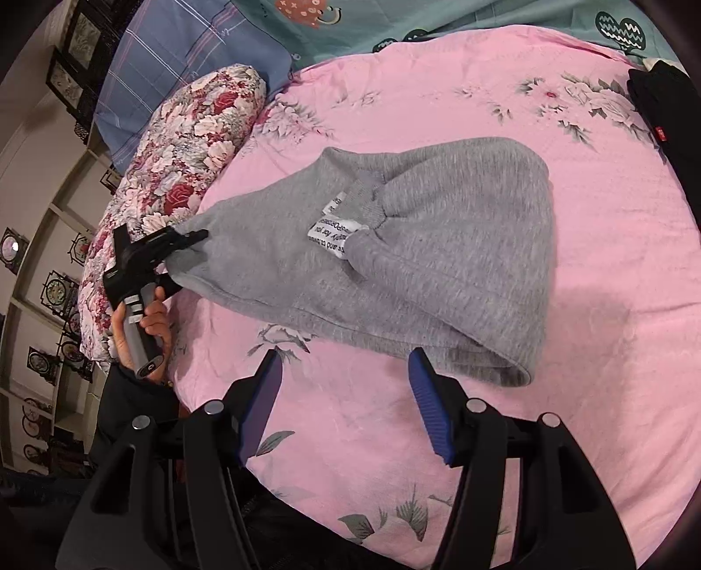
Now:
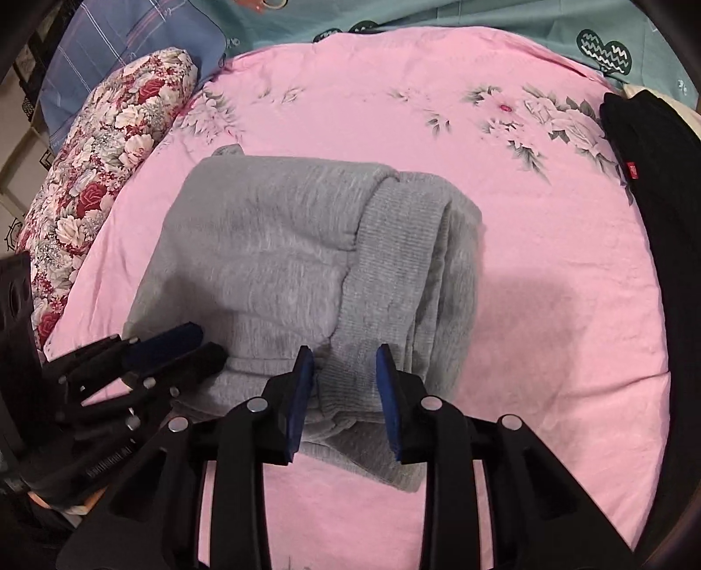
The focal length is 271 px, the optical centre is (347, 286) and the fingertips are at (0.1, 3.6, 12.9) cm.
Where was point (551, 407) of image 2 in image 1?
[627, 319]
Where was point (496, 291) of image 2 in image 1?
[568, 231]
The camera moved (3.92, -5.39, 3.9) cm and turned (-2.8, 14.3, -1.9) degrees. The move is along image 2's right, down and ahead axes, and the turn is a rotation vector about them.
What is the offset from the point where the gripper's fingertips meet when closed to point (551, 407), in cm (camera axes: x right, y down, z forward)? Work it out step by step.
Match in image 1: (627, 319)
Lens distortion: too large to triangulate
Depth by eye ≈ 12.5 cm
Right of the camera ≈ 13.3 cm
Down from the camera ≈ 7.9 cm
Offset = (right, down, depth) − fingertips = (13.3, 7.9, 12.5) − (0.1, 3.6, 12.9) = (13.2, 4.3, -0.4) cm
Is that point where the fingertips would close? no
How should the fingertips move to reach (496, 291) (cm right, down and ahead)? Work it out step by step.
Match in image 1: (568, 231)
Lens distortion: too large to triangulate
Depth by eye ≈ 16.9 cm
Right of the camera ≈ 10.4 cm
Down from the camera ≈ 0.4 cm
Offset = (right, down, depth) − fingertips = (10.4, 0.4, 16.9) − (0.1, 3.6, 12.9) = (10.3, -3.2, 4.0) cm
Is that point where the fingertips would close? no
